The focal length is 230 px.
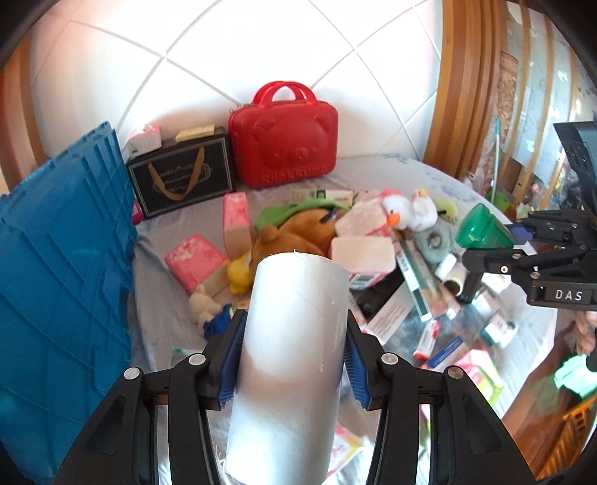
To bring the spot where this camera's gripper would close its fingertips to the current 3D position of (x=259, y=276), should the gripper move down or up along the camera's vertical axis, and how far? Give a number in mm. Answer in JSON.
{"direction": "up", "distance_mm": 25}

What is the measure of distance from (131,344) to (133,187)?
1.438 ft

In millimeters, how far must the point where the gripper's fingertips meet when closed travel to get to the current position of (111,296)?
248

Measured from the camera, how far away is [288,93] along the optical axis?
56.1 cm

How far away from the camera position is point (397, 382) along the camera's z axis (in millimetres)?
63

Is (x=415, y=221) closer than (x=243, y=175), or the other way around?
(x=415, y=221)

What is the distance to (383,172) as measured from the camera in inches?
29.45

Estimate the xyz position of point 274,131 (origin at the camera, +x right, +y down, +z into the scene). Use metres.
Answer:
(-0.050, -0.306, 0.510)

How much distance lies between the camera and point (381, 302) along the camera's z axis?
347mm

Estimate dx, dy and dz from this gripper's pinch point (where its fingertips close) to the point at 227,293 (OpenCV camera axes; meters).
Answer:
(-0.116, 0.033, 0.251)

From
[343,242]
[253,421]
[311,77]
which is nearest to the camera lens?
[253,421]

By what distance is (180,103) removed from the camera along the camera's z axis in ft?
1.596

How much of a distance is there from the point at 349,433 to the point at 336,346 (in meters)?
0.251

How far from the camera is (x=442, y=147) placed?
850mm

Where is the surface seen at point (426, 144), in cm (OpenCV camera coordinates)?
(69.6, -58.2, 96.4)

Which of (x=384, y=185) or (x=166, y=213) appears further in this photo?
(x=384, y=185)

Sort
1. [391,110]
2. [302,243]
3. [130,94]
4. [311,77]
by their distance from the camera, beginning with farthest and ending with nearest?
[391,110] > [311,77] > [130,94] > [302,243]

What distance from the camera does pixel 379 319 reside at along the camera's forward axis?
328 millimetres

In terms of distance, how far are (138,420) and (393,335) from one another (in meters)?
0.364

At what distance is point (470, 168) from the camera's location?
3.284 feet

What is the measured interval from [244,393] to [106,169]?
40.2 centimetres

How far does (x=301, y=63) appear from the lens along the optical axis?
1.740 feet

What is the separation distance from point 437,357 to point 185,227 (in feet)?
1.934

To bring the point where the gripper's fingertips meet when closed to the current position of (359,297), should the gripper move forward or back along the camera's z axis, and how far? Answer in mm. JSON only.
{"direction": "forward", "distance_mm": 225}

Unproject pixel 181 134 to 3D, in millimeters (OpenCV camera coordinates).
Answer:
(-296, -315, 493)

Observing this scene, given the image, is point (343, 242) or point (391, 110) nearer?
point (343, 242)

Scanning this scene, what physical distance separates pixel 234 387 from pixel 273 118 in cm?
56.9
